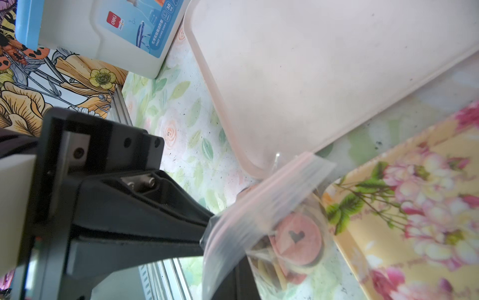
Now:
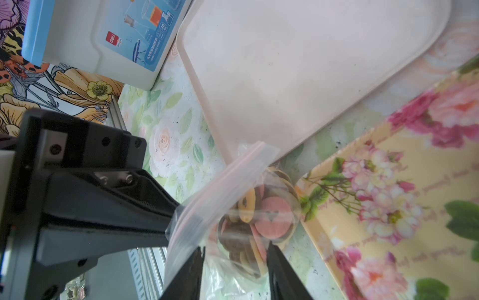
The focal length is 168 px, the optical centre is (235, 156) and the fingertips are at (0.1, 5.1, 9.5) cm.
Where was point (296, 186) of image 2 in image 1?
[324, 194]
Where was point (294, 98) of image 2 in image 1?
[322, 89]
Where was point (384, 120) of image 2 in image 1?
[448, 117]
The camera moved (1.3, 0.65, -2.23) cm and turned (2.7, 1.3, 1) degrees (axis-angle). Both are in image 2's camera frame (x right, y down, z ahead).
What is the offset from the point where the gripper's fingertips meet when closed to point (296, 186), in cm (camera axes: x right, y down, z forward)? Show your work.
Same point in image 1: (324, 194)
Lens distortion: small
Corrected for the turn = (324, 194) rotated by (-2.7, -1.3, -1) degrees = (321, 200)
Parallax in x = 321 - 296 = 25 px
Pixels from centre = 321 - 235 = 86 px
Depth = (focal length · move right - pixels from centre · move ahead) / parallax = (168 · 1.3 - 86 · (-2.23)) / 25 = (218.4 - (-191.78)) / 25 = 410.18 / 25 = 16.4 cm
Right of the camera ≈ 6.0 cm
Down from the camera ≈ 2.7 cm
From the fingertips = (right, down, depth) - fingertips = (6.0, 2.7, 16.4) - (0.1, 5.1, 9.5) = (5.9, -2.4, 6.9) cm
Between the fingers? no
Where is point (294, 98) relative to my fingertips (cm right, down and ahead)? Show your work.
Same point in image 1: (322, 89)
Lens distortion: small
Corrected for the turn = (322, 89) rotated by (-2.7, -1.3, -1) degrees = (315, 97)
Parallax in x = 315 - 294 = 21 px
Pixels from centre = 315 - 235 = 80 px
Depth = (focal length · move right - pixels from centre · move ahead) / parallax = (168 · 1.3 - 80 · (-2.23)) / 21 = (218.4 - (-178.4)) / 21 = 396.8 / 21 = 18.9 cm
Right of the camera ≈ 6.6 cm
Down from the camera ≈ -6.1 cm
From the fingertips = (right, down, depth) - fingertips = (6.6, -6.1, 18.9) - (0.1, 5.1, 9.5) = (6.5, -11.2, 9.4) cm
Between the fingers? no
